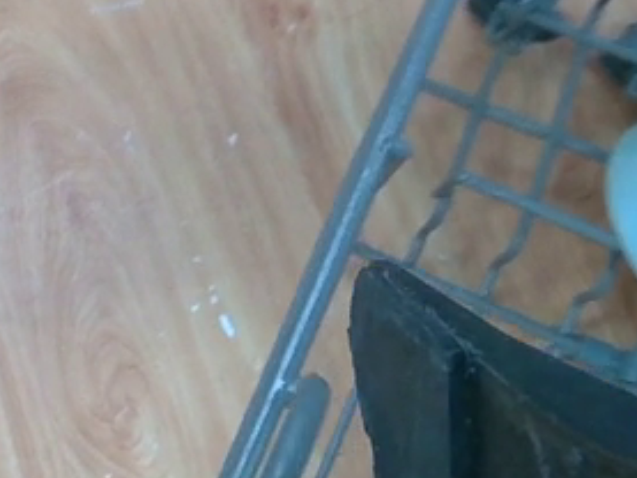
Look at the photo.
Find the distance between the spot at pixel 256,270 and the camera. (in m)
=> 0.371m.
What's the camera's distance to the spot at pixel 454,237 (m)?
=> 0.382m.
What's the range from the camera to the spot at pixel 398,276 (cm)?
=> 13.2cm.
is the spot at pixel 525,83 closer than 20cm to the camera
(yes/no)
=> No.
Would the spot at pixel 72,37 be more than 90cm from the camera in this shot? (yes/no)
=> No.
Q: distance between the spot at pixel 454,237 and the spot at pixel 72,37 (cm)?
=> 16.5cm.
